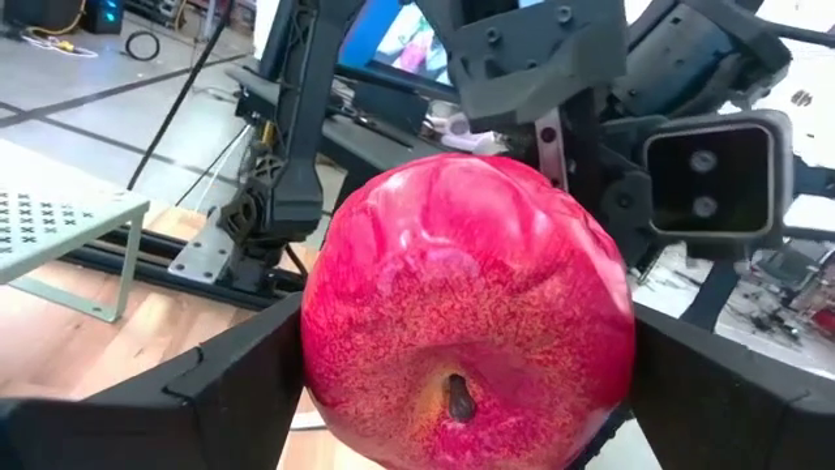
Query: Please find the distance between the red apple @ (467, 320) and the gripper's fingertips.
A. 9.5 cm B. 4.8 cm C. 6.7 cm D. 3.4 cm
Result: D
